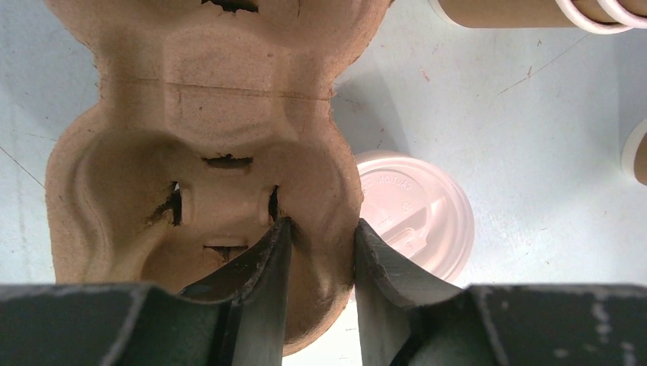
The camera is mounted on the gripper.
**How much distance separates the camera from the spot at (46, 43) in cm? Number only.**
14.9

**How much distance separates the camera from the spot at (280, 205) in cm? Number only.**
14.4

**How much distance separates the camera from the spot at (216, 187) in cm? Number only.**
13.8

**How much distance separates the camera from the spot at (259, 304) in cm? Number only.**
6.8

